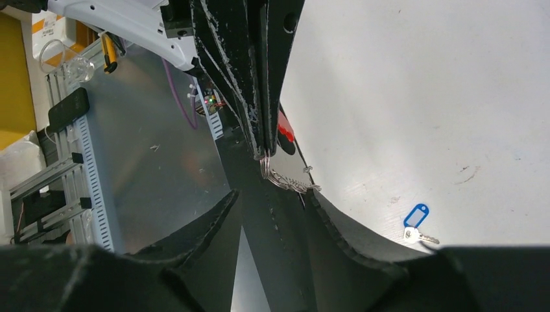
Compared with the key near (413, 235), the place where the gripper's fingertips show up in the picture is higher.
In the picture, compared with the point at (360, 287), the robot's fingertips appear higher.
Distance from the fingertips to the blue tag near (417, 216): 39.0cm.
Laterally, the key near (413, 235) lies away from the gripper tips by 22.5cm right.
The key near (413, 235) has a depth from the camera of 45.1cm.
